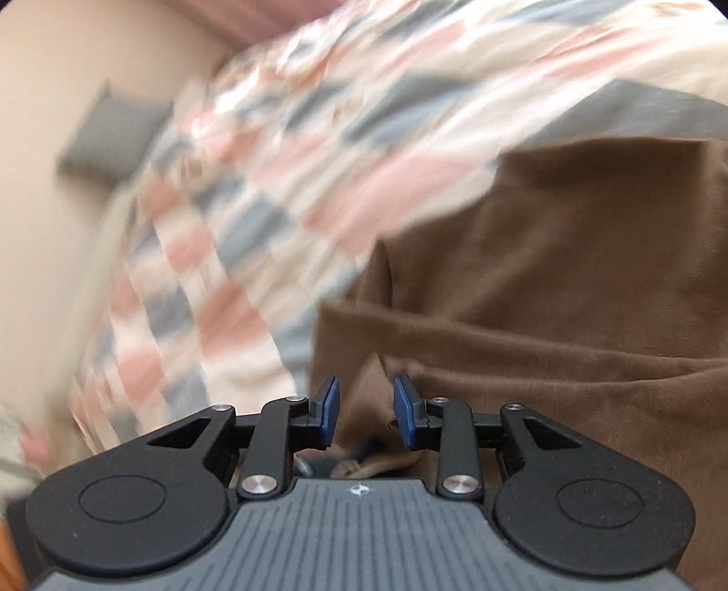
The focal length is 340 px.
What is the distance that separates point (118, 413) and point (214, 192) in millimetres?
514

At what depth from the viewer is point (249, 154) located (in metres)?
0.627

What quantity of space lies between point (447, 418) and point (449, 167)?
228 mm

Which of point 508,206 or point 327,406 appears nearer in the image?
point 327,406

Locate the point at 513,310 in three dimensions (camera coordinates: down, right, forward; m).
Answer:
(0.000, 0.088, 0.188)

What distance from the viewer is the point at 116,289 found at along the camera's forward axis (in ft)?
2.298

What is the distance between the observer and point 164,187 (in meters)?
0.695

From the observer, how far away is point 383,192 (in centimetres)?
30.6

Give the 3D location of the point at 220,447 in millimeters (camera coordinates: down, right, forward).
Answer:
(34, -35, 74)

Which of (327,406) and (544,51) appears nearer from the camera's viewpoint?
(327,406)

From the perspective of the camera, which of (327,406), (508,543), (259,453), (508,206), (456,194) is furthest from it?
(456,194)

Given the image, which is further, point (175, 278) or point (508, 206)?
point (175, 278)

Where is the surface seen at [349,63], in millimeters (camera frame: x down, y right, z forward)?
(-450, -27, 498)

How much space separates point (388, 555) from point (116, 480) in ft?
0.175

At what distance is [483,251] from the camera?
0.209 metres

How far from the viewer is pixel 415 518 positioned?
49mm

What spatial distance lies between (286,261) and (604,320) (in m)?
0.335

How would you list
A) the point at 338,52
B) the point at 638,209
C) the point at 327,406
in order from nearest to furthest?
the point at 327,406 → the point at 638,209 → the point at 338,52

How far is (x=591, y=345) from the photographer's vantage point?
6.03 inches

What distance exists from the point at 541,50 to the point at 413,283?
0.290m

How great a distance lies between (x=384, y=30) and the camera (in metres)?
0.468

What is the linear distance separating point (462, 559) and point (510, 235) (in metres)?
0.197

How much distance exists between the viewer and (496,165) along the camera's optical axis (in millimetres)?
223
